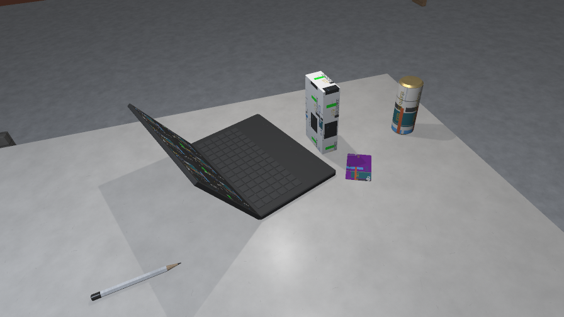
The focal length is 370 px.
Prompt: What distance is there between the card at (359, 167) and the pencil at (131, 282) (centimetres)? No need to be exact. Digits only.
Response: 50

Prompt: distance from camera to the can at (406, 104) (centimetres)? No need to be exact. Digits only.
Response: 83

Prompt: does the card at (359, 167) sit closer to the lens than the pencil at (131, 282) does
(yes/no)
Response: no

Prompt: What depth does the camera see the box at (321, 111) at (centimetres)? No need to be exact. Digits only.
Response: 77

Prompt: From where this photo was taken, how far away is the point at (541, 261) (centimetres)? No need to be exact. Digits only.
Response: 61

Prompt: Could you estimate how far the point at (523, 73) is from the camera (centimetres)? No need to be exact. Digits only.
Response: 234

